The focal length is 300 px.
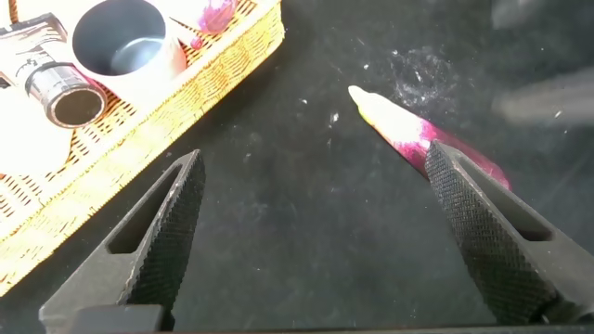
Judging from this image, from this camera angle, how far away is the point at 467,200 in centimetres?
9.3

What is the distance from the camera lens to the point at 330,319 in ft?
0.848

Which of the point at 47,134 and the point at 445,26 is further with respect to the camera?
the point at 445,26

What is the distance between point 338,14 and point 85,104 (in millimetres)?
269

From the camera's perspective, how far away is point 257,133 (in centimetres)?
30.2

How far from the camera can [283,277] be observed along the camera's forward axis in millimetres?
268

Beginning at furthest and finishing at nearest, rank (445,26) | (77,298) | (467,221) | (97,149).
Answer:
1. (445,26)
2. (97,149)
3. (467,221)
4. (77,298)

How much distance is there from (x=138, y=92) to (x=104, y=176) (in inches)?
3.17

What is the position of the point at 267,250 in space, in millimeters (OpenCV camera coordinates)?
(-21, 77, 273)

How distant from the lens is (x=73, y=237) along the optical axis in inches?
10.96

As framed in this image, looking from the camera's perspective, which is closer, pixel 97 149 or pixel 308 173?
pixel 97 149

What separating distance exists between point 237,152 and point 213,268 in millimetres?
110

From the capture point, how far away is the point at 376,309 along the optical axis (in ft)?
0.853

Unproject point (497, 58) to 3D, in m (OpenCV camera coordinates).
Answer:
(0.222, -0.116, 0.321)

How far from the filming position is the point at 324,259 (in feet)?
0.890

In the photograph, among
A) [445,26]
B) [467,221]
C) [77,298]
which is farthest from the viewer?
[445,26]

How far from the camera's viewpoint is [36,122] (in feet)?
0.900

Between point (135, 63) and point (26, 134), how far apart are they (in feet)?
0.387

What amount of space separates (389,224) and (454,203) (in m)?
0.187

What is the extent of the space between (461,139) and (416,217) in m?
0.094

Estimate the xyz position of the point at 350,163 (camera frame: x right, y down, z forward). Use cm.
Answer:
(5.8, -0.2, 29.3)

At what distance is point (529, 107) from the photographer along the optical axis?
30.7cm
